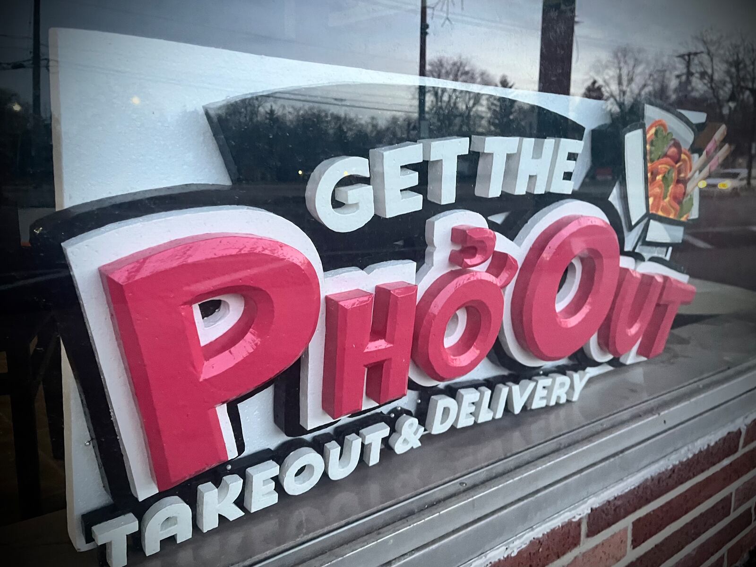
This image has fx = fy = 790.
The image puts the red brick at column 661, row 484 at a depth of 72.3 cm.
